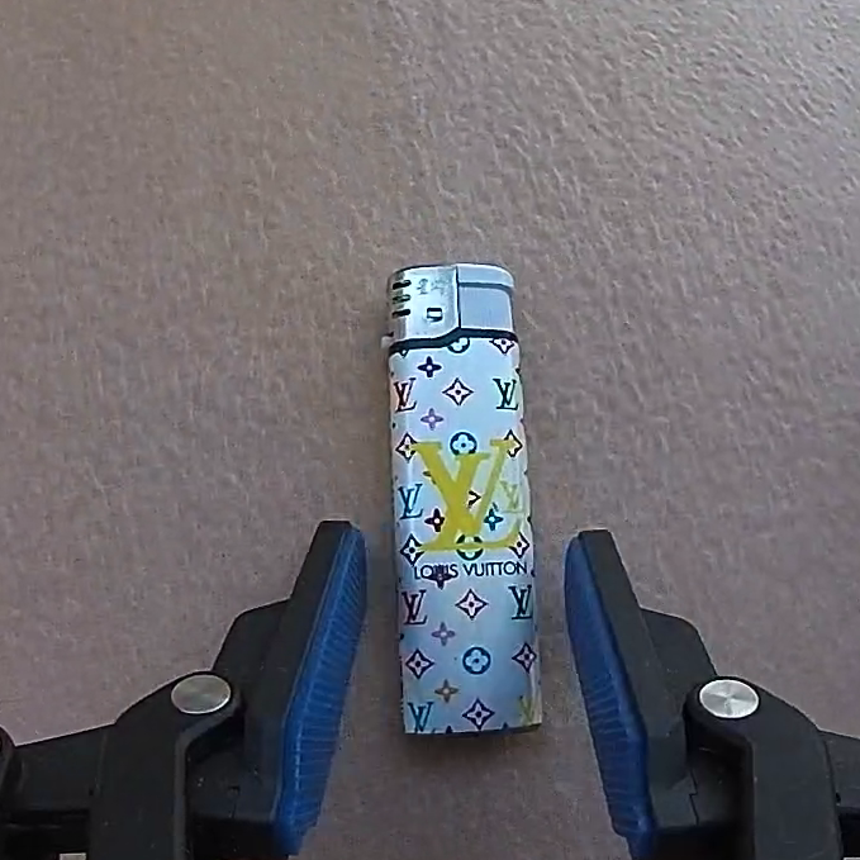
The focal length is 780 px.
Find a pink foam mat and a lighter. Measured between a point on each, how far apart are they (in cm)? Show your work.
Pink foam mat: pixel (209, 50), depth ≈ 16.4 cm
Lighter: pixel (465, 502), depth ≈ 12.5 cm
Difference across the image ≈ 11.0 cm
Depth difference = 16.4 - 12.5 = 3.9 cm
Straight-line distance = √(difference across the image² + depth difference²) = √(11.0² + 3.9²) = 11.7 cm
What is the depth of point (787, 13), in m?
0.204
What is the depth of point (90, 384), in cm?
13.2
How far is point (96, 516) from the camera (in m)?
0.124
